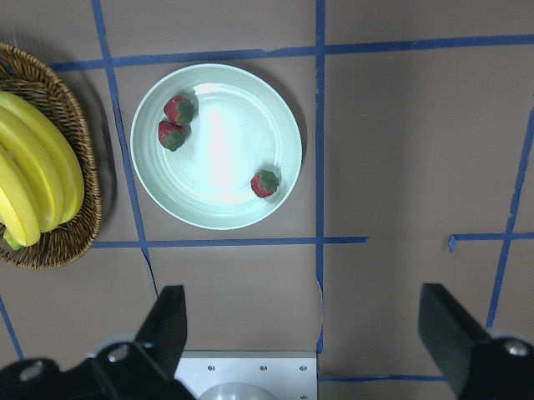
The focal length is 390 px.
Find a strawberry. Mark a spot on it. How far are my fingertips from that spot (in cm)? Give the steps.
Where the fingertips would meet: pixel (301, 293), depth: about 15.9 cm
Strawberry: pixel (264, 182), depth: about 45.0 cm
Forward = object depth - fingertip depth = 45.0 - 15.9 = 29.1 cm
Right of the fingertips: about -2.2 cm
Down from the fingertips: about -5.7 cm
Total distance = sqrt(forward^2 + right^2 + down^2) = sqrt(29.1^2 + (-2.2)^2 + (-5.7)^2) = 29.7 cm
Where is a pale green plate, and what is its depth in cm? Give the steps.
Position in the image: (244, 133)
Edge pixels: (154, 85), (277, 208)
Apparent span = sqrt((277 - 154)^2 + (208 - 85)^2) = 174 px
True span: about 19.6 cm
Distance = focal length * true span / apparent span = 390 * 19.6 / 174 = 43.9 cm
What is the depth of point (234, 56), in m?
0.430
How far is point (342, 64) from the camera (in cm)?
42.7
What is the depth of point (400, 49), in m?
0.418
